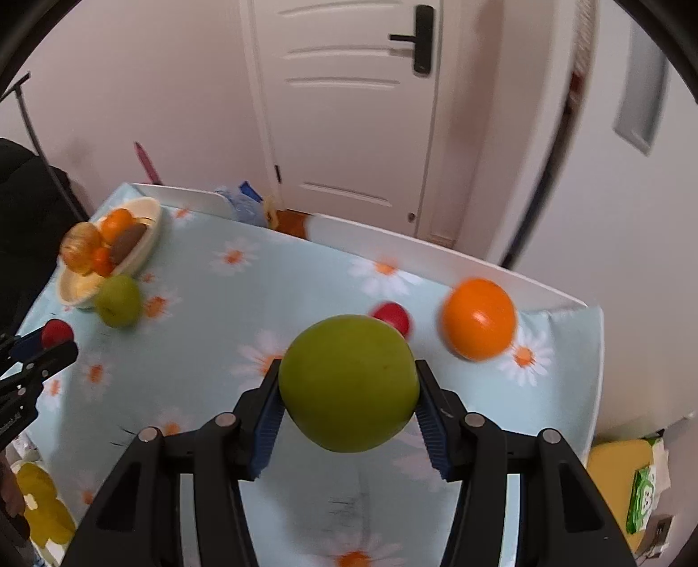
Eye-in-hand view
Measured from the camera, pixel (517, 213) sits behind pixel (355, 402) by 14 centimetres.
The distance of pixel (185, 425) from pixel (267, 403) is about 14 centimetres.
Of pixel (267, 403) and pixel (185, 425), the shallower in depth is pixel (267, 403).
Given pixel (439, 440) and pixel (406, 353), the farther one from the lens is pixel (406, 353).
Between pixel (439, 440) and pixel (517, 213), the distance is 24 centimetres.
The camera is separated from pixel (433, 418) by 8 centimetres.
